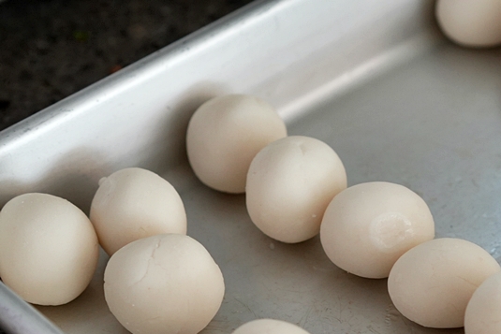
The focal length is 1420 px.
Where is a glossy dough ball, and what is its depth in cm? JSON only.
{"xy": [163, 287], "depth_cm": 37.6}
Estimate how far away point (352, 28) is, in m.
0.473
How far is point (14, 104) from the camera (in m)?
0.471
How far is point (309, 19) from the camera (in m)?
0.460
